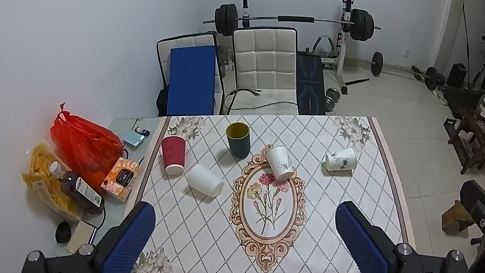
Prompt: A vertical line sweeps across the photo from right to left. Which does it reach last, the plain white cup at pixel (x=204, y=180) or the white printed cup at pixel (x=279, y=162)?
Response: the plain white cup

Prompt: Suppose I mirror this picture across its horizontal axis. Would the tissue box at pixel (x=121, y=179) then appear on the left or right?
Response: left

Prompt: Assuming the lens faces north, is the white printed cup at pixel (x=279, y=162) east or west of the bottle at pixel (x=79, y=188)?
Response: east

Prompt: If this photo were cropped to just its right half, would most of the red plastic bag at pixel (x=84, y=142) survive the crop?
Response: no

